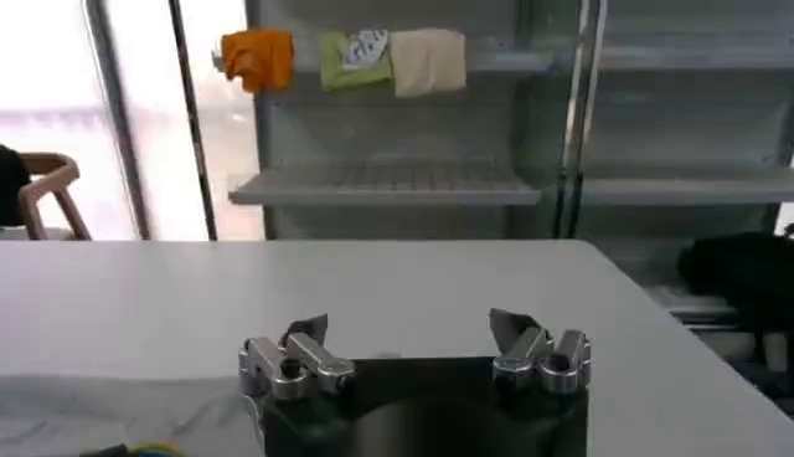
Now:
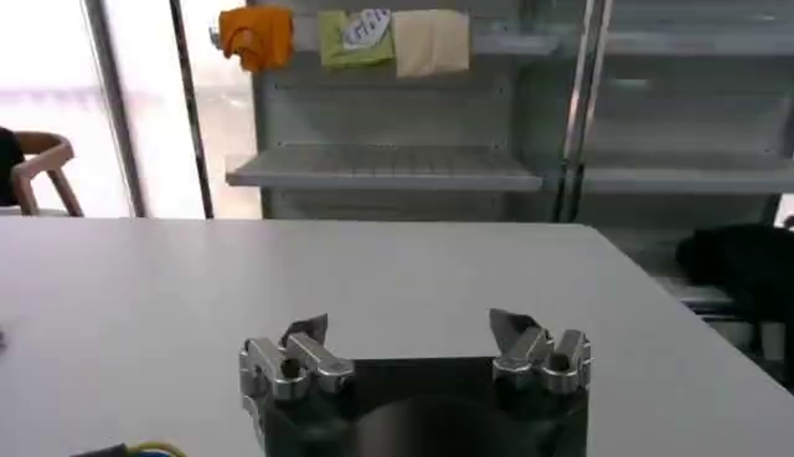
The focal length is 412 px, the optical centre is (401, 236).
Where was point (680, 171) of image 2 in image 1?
[678, 183]
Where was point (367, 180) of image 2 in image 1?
[368, 197]
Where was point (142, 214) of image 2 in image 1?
[145, 232]
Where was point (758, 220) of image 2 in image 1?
[759, 229]
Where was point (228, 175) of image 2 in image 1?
[231, 194]
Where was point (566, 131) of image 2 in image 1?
[563, 144]
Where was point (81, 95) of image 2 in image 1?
[85, 116]
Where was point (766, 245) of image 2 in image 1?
[765, 254]
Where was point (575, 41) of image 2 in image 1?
[570, 58]
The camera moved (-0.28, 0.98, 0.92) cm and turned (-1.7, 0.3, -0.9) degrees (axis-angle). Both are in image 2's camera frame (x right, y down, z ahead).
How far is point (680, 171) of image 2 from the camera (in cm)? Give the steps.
In image 1: (678, 183)
Lens distortion: small
Corrected for the turn = (678, 183) rotated by (1.7, -0.3, 0.9) degrees = (677, 175)
Parallax in y = 175 - 171 = 4 px, too small to triangulate
Estimated depth ≈ 125.1 cm
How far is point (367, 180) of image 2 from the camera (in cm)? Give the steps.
In image 1: (368, 197)
Lens distortion: small
Corrected for the turn = (368, 197) rotated by (1.7, -0.3, 0.9) degrees = (366, 184)
Parallax in y = 184 - 180 = 4 px, too small to triangulate
Estimated depth ≈ 116.7 cm
